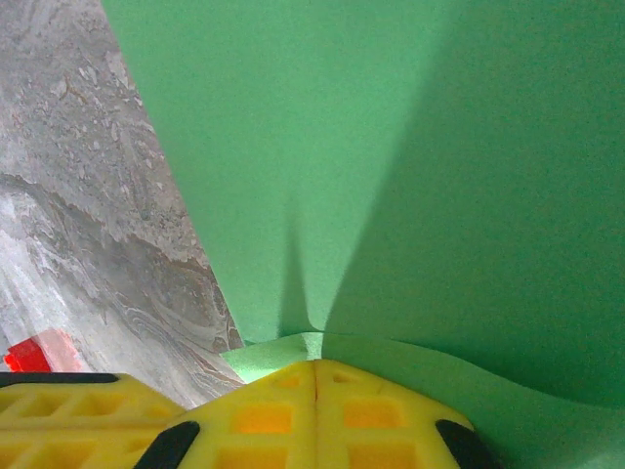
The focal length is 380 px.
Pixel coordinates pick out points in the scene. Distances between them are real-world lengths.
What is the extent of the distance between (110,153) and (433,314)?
110 mm

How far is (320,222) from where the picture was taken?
7.6 cm

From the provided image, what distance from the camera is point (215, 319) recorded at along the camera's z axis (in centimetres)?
11.8

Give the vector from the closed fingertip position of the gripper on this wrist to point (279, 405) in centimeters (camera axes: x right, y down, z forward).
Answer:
(-0.7, -0.4, -2.2)

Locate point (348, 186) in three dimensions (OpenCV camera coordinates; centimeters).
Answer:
(0.6, -0.9, 6.9)

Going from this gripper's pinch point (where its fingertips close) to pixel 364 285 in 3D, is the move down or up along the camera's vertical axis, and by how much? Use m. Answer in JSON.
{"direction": "up", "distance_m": 0.025}

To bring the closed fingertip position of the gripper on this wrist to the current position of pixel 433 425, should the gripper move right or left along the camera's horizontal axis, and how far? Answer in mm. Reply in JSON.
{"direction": "right", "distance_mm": 18}

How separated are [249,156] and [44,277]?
22.9cm

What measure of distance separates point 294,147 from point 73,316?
0.726 ft

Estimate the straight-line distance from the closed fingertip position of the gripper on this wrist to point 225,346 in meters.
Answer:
0.039

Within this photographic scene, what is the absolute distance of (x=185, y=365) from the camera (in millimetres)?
147

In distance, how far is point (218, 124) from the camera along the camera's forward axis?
3.32 inches

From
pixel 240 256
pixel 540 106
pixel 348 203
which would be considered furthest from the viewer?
pixel 240 256

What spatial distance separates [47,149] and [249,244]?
11.9 cm

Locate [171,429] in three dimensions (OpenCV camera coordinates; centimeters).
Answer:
(-2.3, 3.2, 6.2)

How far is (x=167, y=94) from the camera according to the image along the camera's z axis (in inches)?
3.62

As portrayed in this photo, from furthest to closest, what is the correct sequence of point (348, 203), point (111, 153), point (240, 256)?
point (111, 153) → point (240, 256) → point (348, 203)

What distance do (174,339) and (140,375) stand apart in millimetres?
63

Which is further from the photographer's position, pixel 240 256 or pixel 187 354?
pixel 187 354

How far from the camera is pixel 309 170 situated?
73 millimetres

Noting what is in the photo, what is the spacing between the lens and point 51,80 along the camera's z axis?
130 mm

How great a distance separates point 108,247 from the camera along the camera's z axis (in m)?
0.152

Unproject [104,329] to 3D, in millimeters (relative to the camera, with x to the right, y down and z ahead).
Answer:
(-109, 50, 198)

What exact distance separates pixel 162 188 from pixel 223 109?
0.128 feet

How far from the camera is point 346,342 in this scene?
84 millimetres

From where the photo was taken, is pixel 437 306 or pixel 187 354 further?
pixel 187 354

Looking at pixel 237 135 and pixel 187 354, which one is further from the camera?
pixel 187 354
